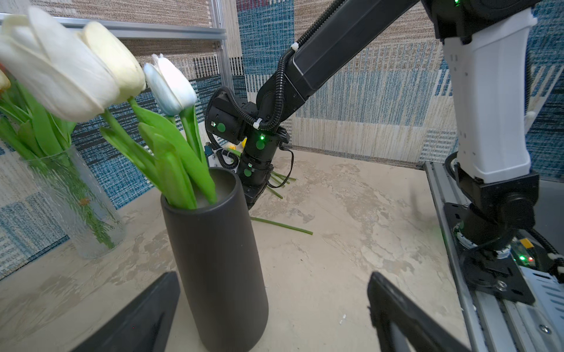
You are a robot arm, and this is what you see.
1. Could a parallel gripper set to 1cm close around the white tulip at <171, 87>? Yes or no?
No
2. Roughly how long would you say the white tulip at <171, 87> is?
5.0cm
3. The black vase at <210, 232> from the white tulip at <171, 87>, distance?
11.6cm
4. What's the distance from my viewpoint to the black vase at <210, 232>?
16.3cm
